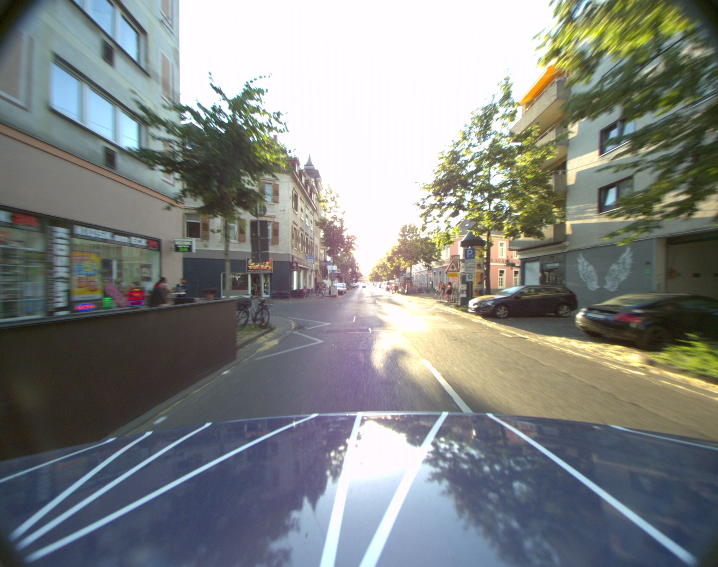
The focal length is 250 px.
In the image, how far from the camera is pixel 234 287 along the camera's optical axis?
73.1 ft

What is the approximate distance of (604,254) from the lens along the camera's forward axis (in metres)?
12.8

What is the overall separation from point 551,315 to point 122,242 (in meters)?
16.0

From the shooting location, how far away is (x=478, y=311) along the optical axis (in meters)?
11.5

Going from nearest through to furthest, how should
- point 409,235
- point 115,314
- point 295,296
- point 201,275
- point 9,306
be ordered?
point 9,306 → point 115,314 → point 201,275 → point 295,296 → point 409,235

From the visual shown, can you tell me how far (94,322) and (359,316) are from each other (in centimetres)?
937

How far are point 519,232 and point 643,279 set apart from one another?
531 centimetres

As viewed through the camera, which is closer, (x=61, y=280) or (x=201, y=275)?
(x=61, y=280)

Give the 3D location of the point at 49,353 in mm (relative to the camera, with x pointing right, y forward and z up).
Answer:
(-2648, 2148, -576)

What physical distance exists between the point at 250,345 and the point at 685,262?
1741cm

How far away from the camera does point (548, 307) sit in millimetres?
11129

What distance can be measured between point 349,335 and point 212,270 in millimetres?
18176

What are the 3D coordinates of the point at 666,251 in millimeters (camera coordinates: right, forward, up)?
(12728, 10495, 1455)

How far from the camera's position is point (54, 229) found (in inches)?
224

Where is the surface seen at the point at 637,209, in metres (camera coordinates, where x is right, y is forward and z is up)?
(6.62, 6.01, 1.82)

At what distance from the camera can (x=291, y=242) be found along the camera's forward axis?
2447 cm

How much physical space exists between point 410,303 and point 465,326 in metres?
9.56

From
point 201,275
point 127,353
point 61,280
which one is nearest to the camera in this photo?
point 127,353

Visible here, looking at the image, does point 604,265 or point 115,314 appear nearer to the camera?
point 115,314

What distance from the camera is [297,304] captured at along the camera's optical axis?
19822 mm

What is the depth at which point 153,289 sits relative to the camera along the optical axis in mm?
7918

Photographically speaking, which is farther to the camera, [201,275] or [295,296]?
[295,296]

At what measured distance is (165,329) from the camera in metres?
3.39
